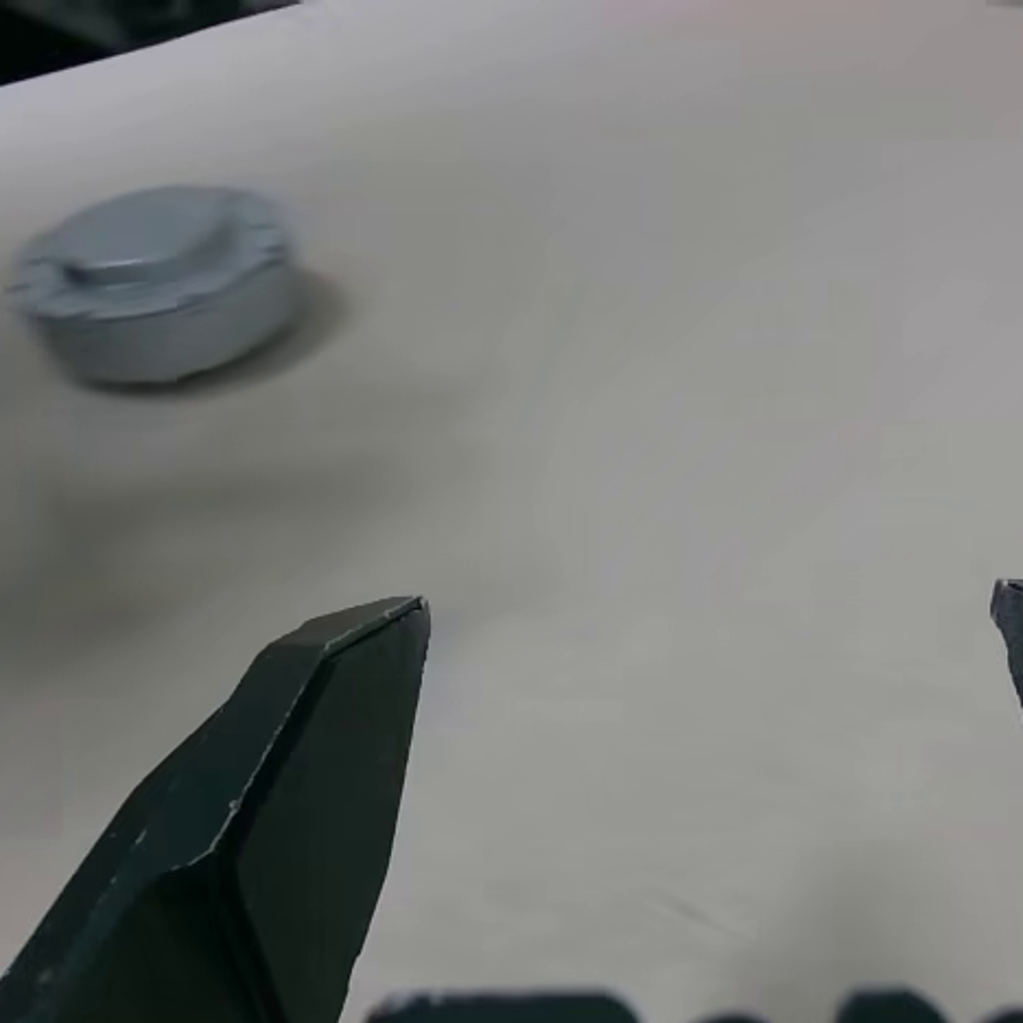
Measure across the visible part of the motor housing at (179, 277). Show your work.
Physical span ≈ 9.0 cm
Endpoints: (35, 328), (288, 239)
Span in the image = sqrt((288 - 35)^2 + (328 - 239)^2) = 268 px
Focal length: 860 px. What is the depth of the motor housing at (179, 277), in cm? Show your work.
Distance from the camera = focal length * physical span / span in the image = 860 * 9.0 / 268 = 28.9 cm
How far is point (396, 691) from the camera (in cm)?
9.3
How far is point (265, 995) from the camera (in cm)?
6.3
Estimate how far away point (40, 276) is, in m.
0.30
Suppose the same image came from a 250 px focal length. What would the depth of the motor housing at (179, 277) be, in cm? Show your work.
Distance from the camera = focal length * physical span / span in the image = 250 * 9.0 / 268 = 8.4 cm
